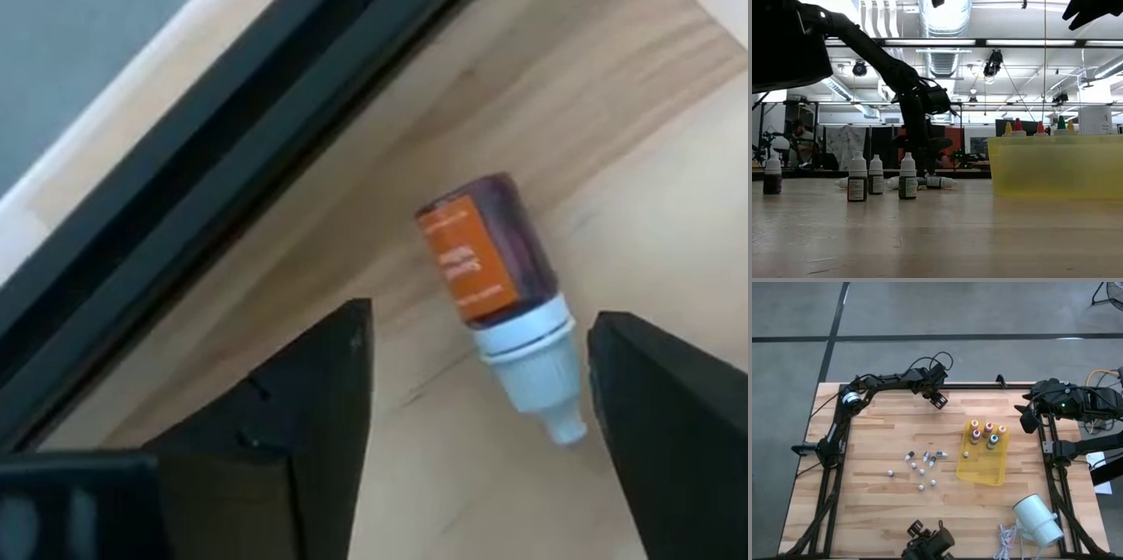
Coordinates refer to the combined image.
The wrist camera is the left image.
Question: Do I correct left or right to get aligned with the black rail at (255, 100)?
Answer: left

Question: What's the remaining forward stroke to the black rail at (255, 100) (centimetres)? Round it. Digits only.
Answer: 1

